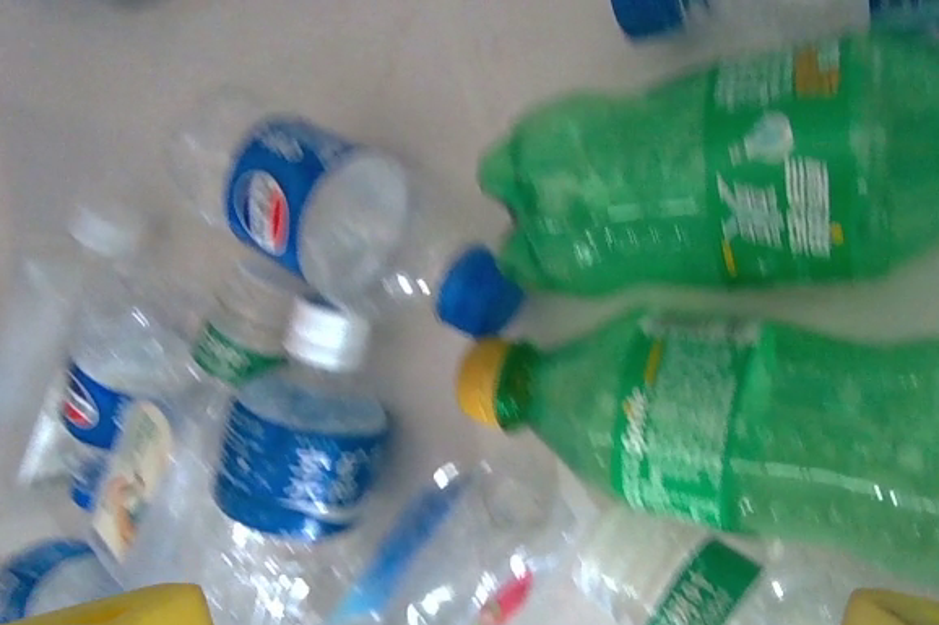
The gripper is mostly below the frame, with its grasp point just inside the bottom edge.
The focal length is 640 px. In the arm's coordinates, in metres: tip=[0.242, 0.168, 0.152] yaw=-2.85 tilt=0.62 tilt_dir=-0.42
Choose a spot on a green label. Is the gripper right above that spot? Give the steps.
Green label: at (709, 588)
Spot straight below the gripper: (675, 499)
Gap right in the image ≈ 0.004 m
Gap up in the image ≈ -0.032 m
Image right, in the arm's axes = (cos(yaw), sin(yaw)) = (cos(-2.85), sin(-2.85)) = (-0.958, -0.287)
Image up, in the arm's axes = (-sin(yaw), cos(yaw)) = (0.287, -0.958)
Move = gap right · image right + gap up · image up = 0.004 · (-0.958, -0.287) + (-0.032) · (0.287, -0.958) = (-0.013, 0.030) m
Target = tip + move = (0.242, 0.168) + (-0.013, 0.030) = (0.229, 0.198) m
Length of the move = √((-0.013)² + 0.030²) = 0.033 m
Lined up (within 0.02 m)? 0.033 ≥ 0.02, so no
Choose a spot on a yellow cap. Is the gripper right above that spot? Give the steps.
Yellow cap: at (481, 366)
Spot straight below the gripper: (675, 499)
Gap right in the image ≈ -0.066 m
Gap up in the image ≈ 0.033 m
Image right, in the arm's axes = (cos(yaw), sin(yaw)) = (cos(-2.85), sin(-2.85)) = (-0.958, -0.287)
Image up, in the arm's axes = (-sin(yaw), cos(yaw)) = (0.287, -0.958)
Move = gap right · image right + gap up · image up = -0.066 · (-0.958, -0.287) + 0.033 · (0.287, -0.958) = (0.073, -0.013) m
Target = tip + move = (0.242, 0.168) + (0.073, -0.013) = (0.315, 0.155) m
Length of the move = √(0.073² + (-0.013)²) = 0.074 m
Lined up (within 0.02 m)? 0.074 ≥ 0.02, so no
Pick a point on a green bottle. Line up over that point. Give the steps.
Green bottle: at (829, 161)
Spot straight below the gripper: (675, 499)
Gap right in the image ≈ 0.033 m
Gap up in the image ≈ 0.080 m
Image right, in the arm's axes = (cos(yaw), sin(yaw)) = (cos(-2.85), sin(-2.85)) = (-0.958, -0.287)
Image up, in the arm's axes = (-sin(yaw), cos(yaw)) = (0.287, -0.958)
Move = gap right · image right + gap up · image up = 0.033 · (-0.958, -0.287) + 0.080 · (0.287, -0.958) = (-0.009, -0.086) m
Target = tip + move = (0.242, 0.168) + (-0.009, -0.086) = (0.233, 0.082) m
Length of the move = √((-0.009)² + (-0.086)²) = 0.086 m
Lined up before the move (within 0.02 m)? 0.086 ≥ 0.02, so no
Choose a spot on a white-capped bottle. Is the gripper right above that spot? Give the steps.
White-capped bottle: at (319, 202)
Spot straight below the gripper: (675, 499)
Gap right in the image ≈ -0.126 m
Gap up in the image ≈ 0.089 m
Image right, in the arm's axes = (cos(yaw), sin(yaw)) = (cos(-2.85), sin(-2.85)) = (-0.958, -0.287)
Image up, in the arm's axes = (-sin(yaw), cos(yaw)) = (0.287, -0.958)
Move = gap right · image right + gap up · image up = -0.126 · (-0.958, -0.287) + 0.089 · (0.287, -0.958) = (0.146, -0.049) m
Target = tip + move = (0.242, 0.168) + (0.146, -0.049) = (0.388, 0.119) m
Length of the move = √(0.146² + (-0.049)²) = 0.154 m
Lined up (within 0.02 m)? 0.154 ≥ 0.02, so no
